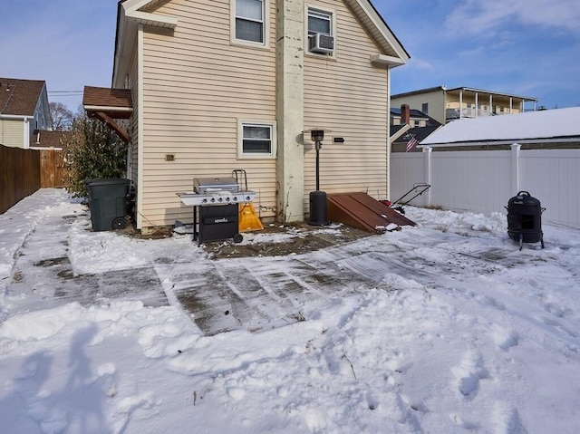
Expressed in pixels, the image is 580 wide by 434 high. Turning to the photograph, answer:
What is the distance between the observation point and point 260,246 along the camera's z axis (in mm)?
6871

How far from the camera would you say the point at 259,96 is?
8961 mm

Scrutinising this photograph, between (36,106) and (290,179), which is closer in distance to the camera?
(290,179)

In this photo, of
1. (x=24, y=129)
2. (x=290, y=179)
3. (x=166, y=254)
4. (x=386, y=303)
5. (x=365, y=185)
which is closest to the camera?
(x=386, y=303)

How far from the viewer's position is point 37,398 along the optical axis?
8.11ft

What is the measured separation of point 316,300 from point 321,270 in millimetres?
1230

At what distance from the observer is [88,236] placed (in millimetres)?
7352

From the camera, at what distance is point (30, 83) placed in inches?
1019

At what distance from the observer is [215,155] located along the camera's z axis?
846 centimetres

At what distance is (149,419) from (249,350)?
97cm

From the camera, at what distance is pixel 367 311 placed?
3791 mm

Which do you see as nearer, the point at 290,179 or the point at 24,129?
the point at 290,179

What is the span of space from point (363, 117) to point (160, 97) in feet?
17.2

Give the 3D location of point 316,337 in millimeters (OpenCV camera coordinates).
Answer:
(226, 1019, 3346)

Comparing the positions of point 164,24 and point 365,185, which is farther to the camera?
point 365,185

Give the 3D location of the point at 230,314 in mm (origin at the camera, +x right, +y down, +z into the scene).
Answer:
(-581, 958, 3875)

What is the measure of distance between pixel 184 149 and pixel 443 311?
19.9 feet

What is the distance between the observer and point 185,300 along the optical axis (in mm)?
4266

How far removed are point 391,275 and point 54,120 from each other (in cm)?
5505

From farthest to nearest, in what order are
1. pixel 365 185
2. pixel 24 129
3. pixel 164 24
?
pixel 24 129, pixel 365 185, pixel 164 24

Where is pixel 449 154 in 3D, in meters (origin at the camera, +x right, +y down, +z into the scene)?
(4.77, -1.86, 11.80)

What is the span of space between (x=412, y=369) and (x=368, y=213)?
6286 millimetres

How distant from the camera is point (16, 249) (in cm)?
650
